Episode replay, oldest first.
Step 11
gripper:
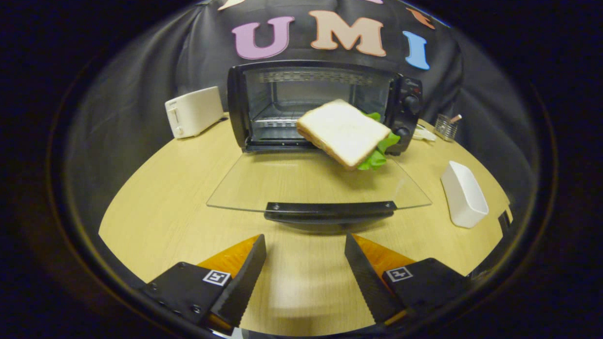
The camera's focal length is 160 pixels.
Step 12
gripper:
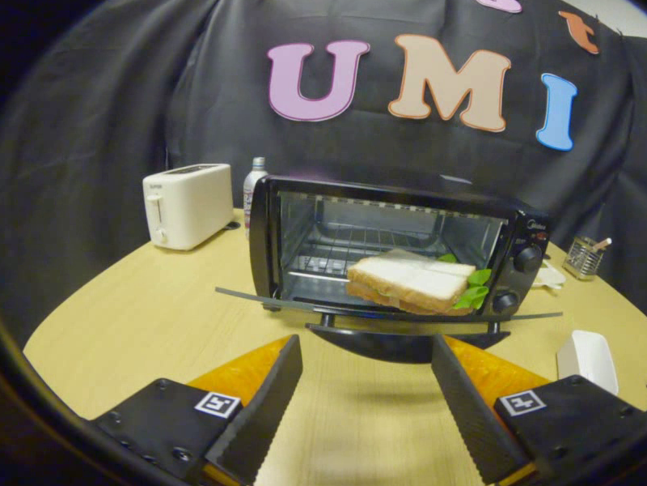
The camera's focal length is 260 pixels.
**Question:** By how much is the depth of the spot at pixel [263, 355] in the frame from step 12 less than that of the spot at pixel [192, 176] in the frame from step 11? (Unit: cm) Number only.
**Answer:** 11.4

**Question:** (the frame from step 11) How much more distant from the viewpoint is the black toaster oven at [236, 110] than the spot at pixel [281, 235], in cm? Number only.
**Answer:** 6.4

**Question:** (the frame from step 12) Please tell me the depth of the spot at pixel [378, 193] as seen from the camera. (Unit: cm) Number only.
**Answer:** 23.4

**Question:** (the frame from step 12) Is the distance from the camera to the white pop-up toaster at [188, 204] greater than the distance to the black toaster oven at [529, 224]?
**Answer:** yep

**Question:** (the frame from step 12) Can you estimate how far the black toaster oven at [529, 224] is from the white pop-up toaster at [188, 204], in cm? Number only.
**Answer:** 51.5

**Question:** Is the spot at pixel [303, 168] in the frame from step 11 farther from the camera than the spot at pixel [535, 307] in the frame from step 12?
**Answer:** nope

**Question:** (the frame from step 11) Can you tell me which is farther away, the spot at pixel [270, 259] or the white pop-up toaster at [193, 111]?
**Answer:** white pop-up toaster at [193, 111]

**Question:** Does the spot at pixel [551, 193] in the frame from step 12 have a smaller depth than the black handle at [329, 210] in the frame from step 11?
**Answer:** nope

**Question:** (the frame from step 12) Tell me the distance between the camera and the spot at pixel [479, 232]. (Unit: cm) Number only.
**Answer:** 27.3

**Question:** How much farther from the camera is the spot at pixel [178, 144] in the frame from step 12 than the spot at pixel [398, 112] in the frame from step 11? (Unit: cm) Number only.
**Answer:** 55.0

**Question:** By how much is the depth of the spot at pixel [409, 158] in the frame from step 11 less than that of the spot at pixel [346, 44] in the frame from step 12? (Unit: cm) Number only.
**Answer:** 25.3

